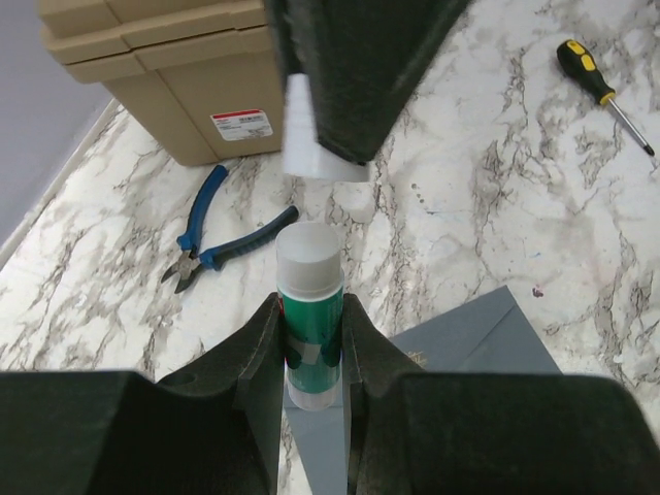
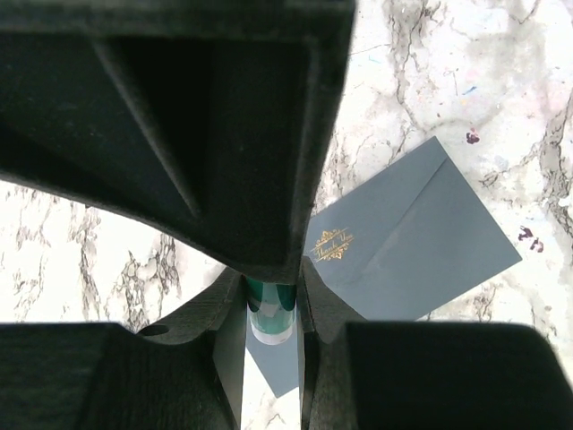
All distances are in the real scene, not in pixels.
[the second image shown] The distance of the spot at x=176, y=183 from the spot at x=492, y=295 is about 26 cm.
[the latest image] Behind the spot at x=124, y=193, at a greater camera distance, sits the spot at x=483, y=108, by 19 cm.
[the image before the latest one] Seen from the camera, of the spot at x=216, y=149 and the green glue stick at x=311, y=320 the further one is the spot at x=216, y=149.
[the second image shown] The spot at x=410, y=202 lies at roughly 27 cm from the camera.
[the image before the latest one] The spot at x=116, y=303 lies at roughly 42 cm from the camera.
